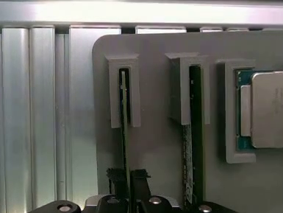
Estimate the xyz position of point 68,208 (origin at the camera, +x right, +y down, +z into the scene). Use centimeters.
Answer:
(-2.6, 3.6, 10.3)

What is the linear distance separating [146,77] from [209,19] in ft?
0.175

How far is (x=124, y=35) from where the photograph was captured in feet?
0.543

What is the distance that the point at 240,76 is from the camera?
0.163 m

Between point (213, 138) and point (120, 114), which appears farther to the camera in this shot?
point (213, 138)

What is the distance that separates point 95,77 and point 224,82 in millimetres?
73

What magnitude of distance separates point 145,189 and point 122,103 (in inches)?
1.63

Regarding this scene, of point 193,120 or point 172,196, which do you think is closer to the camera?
point 193,120

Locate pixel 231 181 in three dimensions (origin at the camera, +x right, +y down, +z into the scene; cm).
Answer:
(5.4, 4.5, 18.0)

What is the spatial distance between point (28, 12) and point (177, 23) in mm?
89

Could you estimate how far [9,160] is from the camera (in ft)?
0.564

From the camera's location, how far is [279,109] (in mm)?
165

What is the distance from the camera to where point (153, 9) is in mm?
173

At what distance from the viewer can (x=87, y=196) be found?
0.584 ft

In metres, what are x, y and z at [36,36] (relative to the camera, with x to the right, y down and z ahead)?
(-0.062, -0.041, 0.165)

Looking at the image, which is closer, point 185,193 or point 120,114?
point 120,114

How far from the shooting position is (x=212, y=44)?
17.1 centimetres

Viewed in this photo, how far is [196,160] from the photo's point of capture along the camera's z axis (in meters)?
0.157

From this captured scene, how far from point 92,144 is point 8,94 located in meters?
0.059

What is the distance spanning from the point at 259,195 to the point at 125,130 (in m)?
0.097

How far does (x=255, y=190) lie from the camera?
0.600ft
